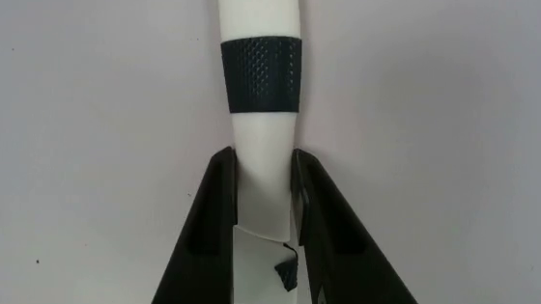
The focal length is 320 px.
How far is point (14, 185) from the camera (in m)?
0.135
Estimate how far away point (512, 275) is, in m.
0.137
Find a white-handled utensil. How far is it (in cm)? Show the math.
Location: (261, 91)
Endpoints: (232, 119), (297, 115)
Size in the image = sqrt((297 - 232)^2 + (119 - 115)^2) = 65 px
Real size ≈ 2.4 cm
Distance from the camera = focal length * real size / size in the image = 320 * 2.4 / 65 = 11.8 cm
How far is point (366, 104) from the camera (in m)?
0.127
